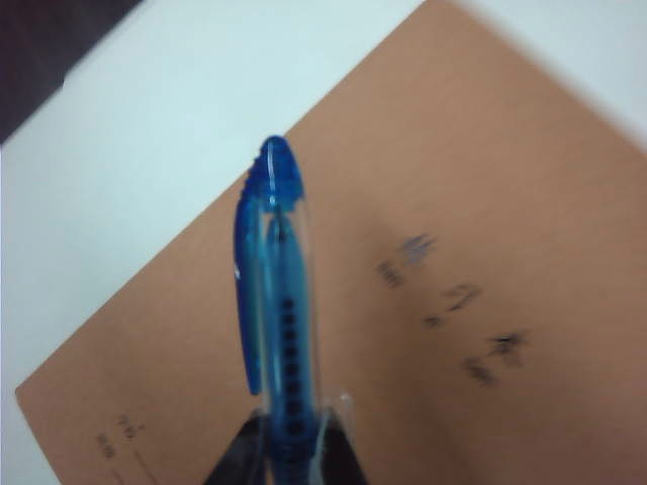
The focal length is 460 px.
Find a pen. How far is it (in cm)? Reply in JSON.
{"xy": [275, 304], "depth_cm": 8.5}
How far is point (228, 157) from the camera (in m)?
0.197
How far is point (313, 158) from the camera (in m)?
0.184
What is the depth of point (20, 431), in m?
0.201
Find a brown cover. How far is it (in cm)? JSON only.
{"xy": [485, 202], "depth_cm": 16.5}
